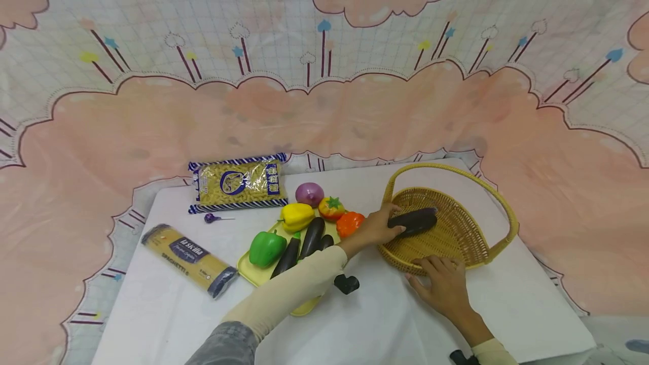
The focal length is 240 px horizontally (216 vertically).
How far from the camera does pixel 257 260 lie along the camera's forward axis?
1.813ft

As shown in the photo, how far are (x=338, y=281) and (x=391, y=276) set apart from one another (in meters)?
0.198

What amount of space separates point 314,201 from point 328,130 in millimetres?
221

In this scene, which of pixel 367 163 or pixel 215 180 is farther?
pixel 367 163

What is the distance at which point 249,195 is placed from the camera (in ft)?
2.228

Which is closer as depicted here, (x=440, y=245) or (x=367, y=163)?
(x=440, y=245)

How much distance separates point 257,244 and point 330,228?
197mm

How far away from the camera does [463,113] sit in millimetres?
681

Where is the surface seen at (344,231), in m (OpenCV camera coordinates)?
(0.033, 0.136, 0.608)

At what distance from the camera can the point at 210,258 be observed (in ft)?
1.900

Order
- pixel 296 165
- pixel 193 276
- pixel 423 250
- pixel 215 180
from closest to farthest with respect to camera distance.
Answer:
pixel 193 276
pixel 423 250
pixel 215 180
pixel 296 165

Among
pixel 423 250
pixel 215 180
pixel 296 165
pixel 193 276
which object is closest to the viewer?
pixel 193 276

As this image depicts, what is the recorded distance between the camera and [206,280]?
539mm

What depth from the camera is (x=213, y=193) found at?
679 millimetres

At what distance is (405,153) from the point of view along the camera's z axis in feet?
2.565

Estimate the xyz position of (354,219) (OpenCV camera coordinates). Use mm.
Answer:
(59, 102, 613)

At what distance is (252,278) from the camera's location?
57.3cm

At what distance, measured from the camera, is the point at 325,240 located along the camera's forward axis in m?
0.610

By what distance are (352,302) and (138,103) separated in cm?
65.2

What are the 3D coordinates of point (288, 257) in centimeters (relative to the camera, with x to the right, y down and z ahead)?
(-10.0, 19.5, 57.5)

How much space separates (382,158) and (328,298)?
1.574ft

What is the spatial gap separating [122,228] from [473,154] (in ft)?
3.353
